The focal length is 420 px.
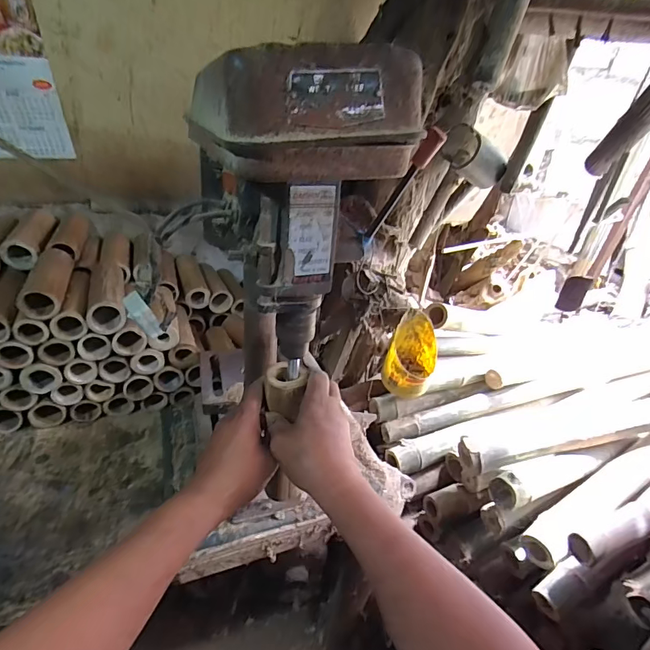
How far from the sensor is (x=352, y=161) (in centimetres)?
31.6

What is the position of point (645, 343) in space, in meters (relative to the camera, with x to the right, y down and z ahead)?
(1.036, 0.060, 1.375)

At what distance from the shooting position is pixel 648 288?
1.924 metres

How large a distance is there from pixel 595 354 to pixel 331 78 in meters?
1.378

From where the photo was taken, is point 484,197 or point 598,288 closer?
point 484,197

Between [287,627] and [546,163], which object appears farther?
[546,163]

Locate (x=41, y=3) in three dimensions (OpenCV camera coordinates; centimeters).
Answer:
(-45.2, -51.3, 67.8)

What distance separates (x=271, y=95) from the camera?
27.3 centimetres

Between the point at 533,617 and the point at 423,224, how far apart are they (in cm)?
72.5

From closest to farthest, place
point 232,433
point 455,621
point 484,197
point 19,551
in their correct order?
1. point 455,621
2. point 232,433
3. point 19,551
4. point 484,197

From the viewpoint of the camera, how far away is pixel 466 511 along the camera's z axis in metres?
0.822

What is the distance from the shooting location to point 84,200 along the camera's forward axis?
0.950 meters

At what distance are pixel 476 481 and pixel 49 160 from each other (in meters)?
1.060

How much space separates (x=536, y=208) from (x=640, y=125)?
1.649 metres

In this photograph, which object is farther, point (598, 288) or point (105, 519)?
point (598, 288)

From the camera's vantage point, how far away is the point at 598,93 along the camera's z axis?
5.497 feet

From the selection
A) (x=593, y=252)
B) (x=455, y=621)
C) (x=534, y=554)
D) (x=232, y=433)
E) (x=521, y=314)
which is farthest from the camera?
(x=593, y=252)

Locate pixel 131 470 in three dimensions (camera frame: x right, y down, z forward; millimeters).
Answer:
(-321, 242, 704)

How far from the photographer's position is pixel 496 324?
65.34 inches

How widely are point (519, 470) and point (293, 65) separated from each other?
889mm

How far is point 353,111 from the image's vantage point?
294 millimetres

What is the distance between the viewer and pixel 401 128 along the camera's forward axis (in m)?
0.307

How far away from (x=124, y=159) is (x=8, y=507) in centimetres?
68.0
